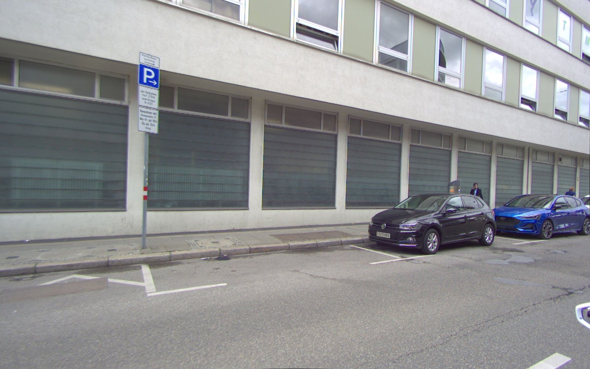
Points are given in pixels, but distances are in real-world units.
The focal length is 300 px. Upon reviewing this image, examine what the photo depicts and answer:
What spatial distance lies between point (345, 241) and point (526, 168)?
16054mm

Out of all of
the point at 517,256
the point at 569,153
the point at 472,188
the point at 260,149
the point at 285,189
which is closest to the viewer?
the point at 517,256

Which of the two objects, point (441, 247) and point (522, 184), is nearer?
point (441, 247)

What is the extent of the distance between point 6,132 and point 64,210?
201cm

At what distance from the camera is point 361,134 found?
1180 cm

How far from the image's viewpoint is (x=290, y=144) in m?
10.3

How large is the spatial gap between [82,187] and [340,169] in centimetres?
793

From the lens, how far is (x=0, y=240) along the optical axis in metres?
6.67

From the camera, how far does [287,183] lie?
10416 millimetres

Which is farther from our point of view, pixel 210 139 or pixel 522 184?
pixel 522 184

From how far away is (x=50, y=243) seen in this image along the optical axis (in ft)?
21.6

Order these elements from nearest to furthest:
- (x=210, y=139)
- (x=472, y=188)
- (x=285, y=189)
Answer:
(x=210, y=139) < (x=285, y=189) < (x=472, y=188)

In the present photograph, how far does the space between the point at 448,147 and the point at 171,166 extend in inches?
483

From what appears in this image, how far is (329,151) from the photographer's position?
11059mm

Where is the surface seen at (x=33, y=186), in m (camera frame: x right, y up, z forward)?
(-6.17, 0.00, 7.07)

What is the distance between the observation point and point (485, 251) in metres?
7.29

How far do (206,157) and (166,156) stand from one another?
42.0 inches

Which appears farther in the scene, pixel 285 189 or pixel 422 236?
pixel 285 189

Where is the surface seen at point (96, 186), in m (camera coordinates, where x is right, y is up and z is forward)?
(-5.09, 0.00, 7.67)

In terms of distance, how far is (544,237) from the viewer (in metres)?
9.82

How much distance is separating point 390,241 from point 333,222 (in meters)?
3.72

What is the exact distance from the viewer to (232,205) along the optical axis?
30.7ft

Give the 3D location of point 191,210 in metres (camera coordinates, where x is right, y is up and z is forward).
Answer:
(-3.03, -0.66, 8.72)
